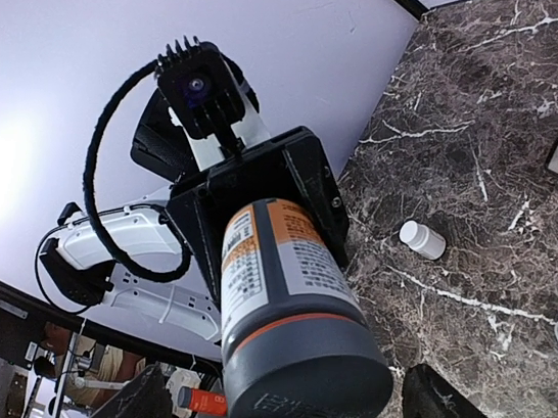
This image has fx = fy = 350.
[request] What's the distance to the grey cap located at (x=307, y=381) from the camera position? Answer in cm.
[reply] 8.4 centimetres.
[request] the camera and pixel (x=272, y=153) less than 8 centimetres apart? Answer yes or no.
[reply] No.
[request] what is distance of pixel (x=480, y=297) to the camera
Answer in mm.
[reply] 332 millimetres.
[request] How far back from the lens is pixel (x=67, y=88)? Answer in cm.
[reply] 56.5 centimetres.
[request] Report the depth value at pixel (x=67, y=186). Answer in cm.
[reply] 61.5 centimetres.
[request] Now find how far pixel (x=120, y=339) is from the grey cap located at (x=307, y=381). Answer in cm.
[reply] 78.4 centimetres.
